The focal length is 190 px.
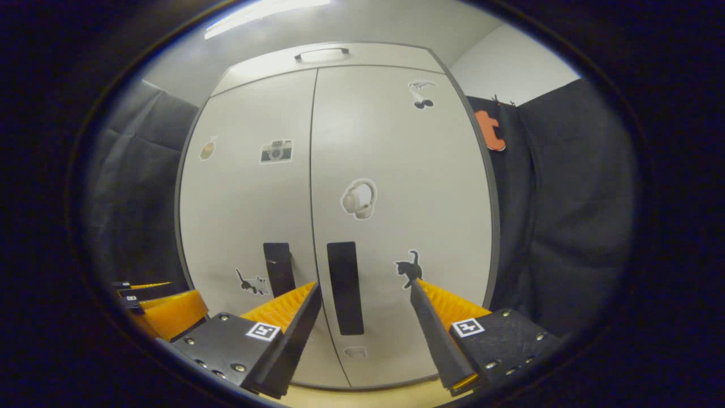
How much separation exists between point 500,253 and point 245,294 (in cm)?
78.9

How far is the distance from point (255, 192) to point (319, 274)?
13.4 centimetres

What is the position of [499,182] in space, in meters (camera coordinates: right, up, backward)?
(0.531, 0.116, -0.552)

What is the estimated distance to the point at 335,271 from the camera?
0.160 meters

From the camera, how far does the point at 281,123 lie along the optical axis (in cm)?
20.0

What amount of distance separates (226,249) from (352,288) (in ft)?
0.566

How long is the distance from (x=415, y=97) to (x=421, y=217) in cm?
20.5

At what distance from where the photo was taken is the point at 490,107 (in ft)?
1.958

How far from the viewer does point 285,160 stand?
19.6cm

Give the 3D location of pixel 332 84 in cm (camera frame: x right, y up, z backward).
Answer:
(-4.7, 21.5, -21.3)

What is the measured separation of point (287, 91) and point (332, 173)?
0.182 m

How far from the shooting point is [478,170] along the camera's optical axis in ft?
0.679

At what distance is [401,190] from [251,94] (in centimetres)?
30.2

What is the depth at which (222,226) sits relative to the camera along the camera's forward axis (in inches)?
7.19

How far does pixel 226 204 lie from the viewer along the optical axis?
18.5 centimetres

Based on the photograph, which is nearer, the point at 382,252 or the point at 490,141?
the point at 382,252

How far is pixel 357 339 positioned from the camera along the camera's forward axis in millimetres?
184

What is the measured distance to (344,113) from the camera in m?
0.207

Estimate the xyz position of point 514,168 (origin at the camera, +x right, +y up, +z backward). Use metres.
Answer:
(0.633, 0.192, -0.544)

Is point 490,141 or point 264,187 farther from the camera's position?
point 490,141
